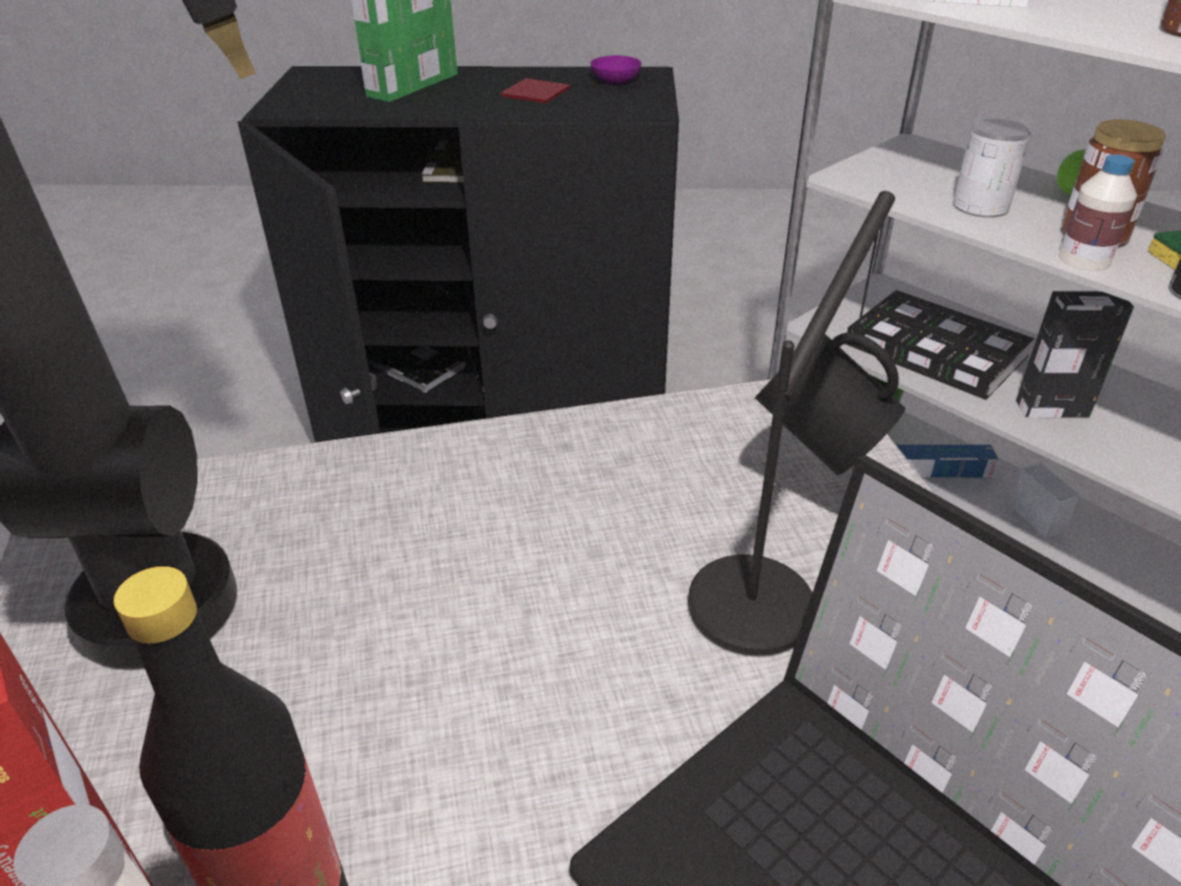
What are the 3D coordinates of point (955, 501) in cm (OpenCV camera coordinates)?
(60.9, 9.8, 155.4)

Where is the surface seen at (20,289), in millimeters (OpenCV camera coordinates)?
(-346, -93, 565)

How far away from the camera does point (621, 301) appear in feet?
5.87

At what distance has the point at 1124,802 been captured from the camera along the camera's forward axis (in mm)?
542

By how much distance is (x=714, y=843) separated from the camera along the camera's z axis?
0.62m

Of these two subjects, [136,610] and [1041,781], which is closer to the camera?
[136,610]

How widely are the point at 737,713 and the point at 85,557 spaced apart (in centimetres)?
51.4

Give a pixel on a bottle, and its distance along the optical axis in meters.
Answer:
(221, 753), 0.450 meters

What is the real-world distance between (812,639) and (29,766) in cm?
50.2

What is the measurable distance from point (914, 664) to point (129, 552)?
582 millimetres

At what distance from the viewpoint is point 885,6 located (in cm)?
115.7

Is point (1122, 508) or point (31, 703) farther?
point (1122, 508)

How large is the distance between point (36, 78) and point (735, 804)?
3417 millimetres

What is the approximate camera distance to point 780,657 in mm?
757

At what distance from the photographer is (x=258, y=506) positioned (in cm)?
90.5

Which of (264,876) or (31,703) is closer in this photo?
(31,703)

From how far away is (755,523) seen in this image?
2.891 feet

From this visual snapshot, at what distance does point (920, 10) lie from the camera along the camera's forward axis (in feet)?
3.71
